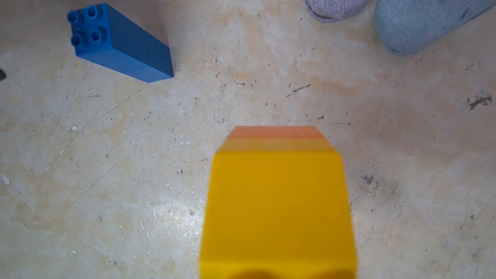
How much is the width of the blue brick seen at x=110, y=42? No need to be exact. Write numbers in words.

Four centimetres

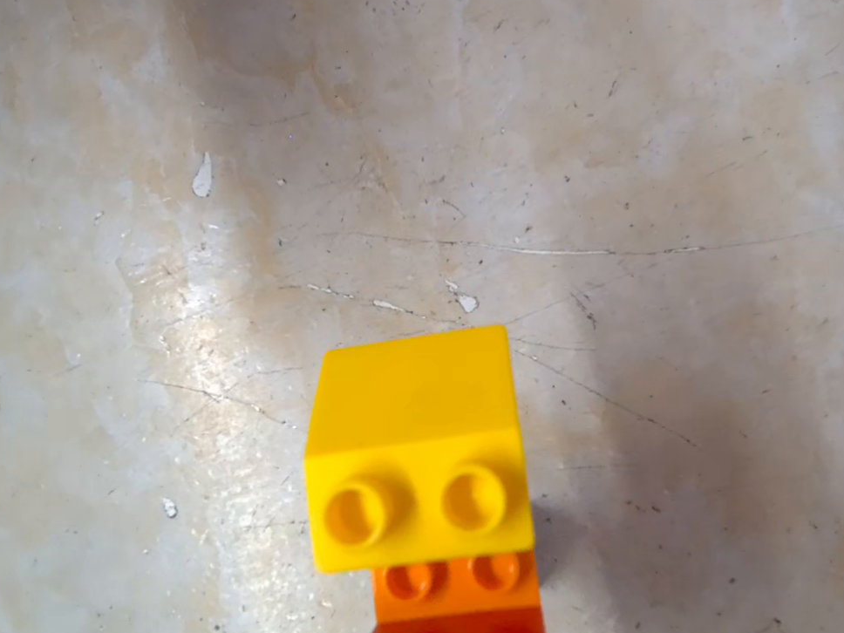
How much is the width of the yellow lego seen at x=412, y=447? No need to be exact. Write numbers in words.

Three centimetres

